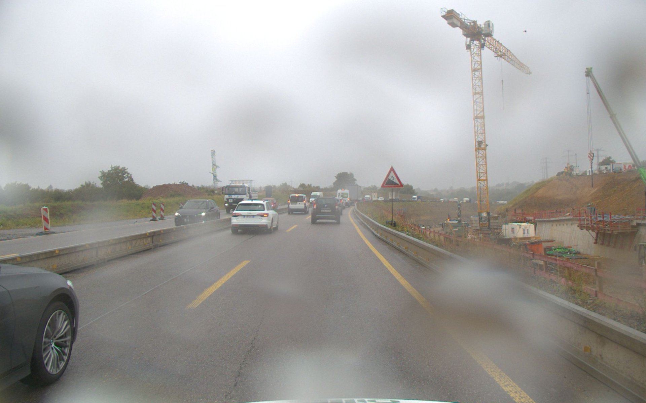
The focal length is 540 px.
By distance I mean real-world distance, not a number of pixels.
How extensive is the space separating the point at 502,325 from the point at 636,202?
2859 inches

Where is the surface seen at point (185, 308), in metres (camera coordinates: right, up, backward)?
(-1.98, -1.47, -7.56)

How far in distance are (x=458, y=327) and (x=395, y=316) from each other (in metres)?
0.94

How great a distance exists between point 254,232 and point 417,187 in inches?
346

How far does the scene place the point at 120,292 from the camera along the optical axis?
887cm

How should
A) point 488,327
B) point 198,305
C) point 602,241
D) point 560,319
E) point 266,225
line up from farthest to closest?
point 602,241 → point 266,225 → point 198,305 → point 488,327 → point 560,319

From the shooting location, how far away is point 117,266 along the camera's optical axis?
12393 mm

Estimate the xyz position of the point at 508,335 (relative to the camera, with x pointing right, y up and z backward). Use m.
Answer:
(2.07, -1.51, -6.24)

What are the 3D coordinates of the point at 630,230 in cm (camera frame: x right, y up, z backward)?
(3209, -327, -5771)

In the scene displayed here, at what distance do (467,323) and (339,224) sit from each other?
20266 millimetres

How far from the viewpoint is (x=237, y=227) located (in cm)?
2255

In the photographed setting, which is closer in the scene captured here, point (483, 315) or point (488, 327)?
point (488, 327)

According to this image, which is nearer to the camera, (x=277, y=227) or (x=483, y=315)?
(x=483, y=315)

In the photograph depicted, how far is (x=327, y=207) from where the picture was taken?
1288 inches

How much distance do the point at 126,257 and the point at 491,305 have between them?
820 cm

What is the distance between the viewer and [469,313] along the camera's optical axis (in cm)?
743

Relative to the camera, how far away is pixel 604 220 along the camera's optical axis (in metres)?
60.6

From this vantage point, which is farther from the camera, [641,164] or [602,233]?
[602,233]

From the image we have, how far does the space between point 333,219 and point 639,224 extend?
40.8 metres

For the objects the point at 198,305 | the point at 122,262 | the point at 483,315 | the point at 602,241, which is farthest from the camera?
the point at 602,241

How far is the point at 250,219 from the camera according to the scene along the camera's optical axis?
74.3 ft

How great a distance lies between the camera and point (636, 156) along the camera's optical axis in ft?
133

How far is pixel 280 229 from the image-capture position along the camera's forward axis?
22760 millimetres
